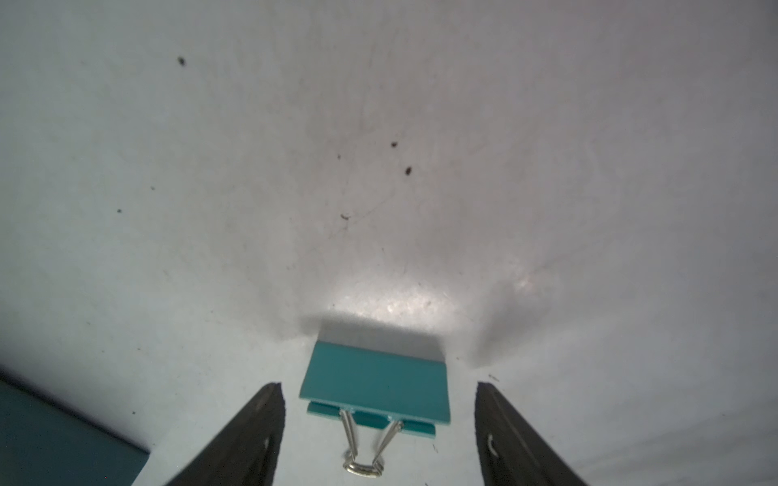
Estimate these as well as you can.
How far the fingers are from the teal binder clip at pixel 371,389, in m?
approximately 0.005m
